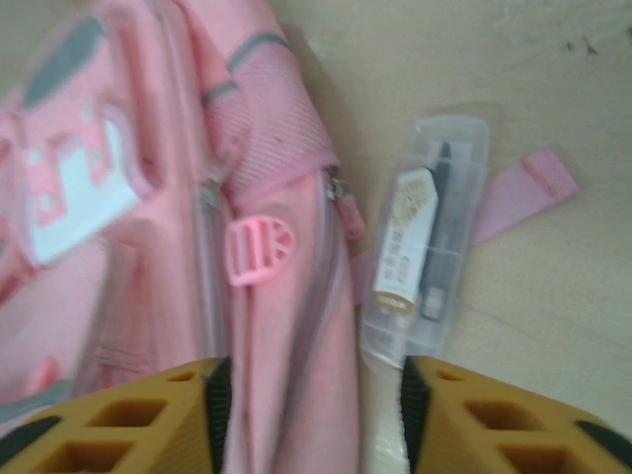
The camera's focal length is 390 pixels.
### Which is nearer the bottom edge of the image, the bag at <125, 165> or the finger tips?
the finger tips

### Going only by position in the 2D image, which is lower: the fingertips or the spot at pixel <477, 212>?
the fingertips

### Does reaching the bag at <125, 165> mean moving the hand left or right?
left

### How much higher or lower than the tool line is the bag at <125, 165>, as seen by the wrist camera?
up by 11 mm

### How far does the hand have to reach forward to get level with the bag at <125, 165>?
138 mm

